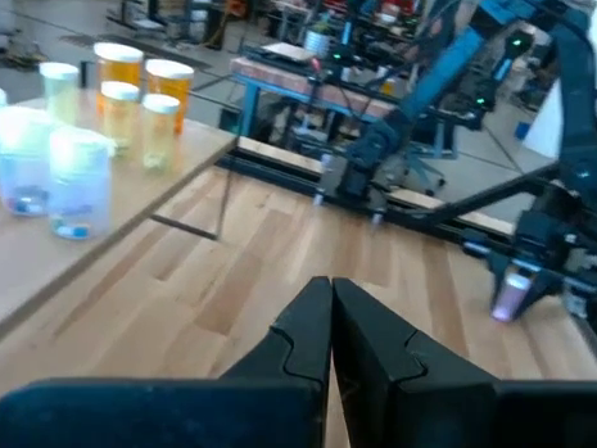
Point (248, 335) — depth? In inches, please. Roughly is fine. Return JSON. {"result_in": 17}
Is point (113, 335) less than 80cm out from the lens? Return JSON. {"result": true}
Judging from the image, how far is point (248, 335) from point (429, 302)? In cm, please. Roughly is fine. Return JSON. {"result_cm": 26}
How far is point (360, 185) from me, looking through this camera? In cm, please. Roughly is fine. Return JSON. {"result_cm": 71}
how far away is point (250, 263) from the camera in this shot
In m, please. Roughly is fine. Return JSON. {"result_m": 0.52}
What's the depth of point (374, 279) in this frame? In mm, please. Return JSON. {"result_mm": 560}
